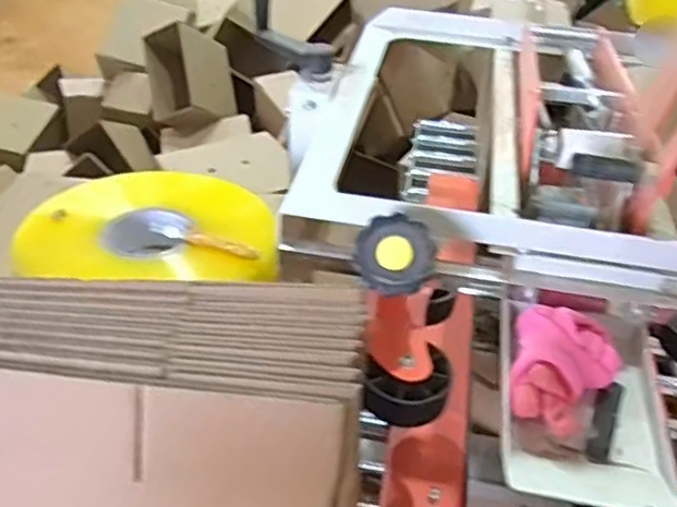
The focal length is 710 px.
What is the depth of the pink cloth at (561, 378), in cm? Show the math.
Endpoints: (562, 307), (562, 440)
True span: about 10.3 cm
Apparent span = 440 - 307 = 133 px
Depth = focal length * true span / apparent span = 710 * 10.3 / 133 = 55.0 cm
